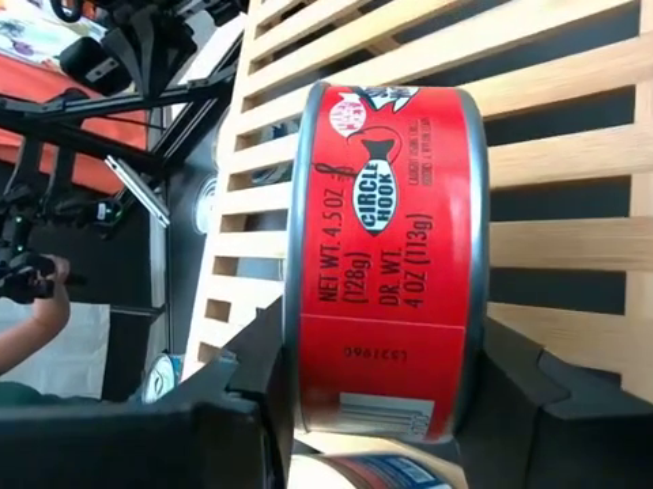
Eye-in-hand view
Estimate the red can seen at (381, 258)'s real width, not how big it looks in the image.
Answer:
3.6 centimetres
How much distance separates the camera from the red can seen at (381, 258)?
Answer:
7.8 centimetres
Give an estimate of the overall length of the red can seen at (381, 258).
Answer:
7.3 centimetres
